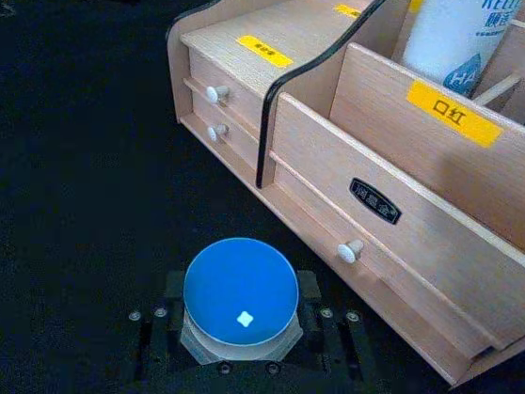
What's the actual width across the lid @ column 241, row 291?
47 mm.
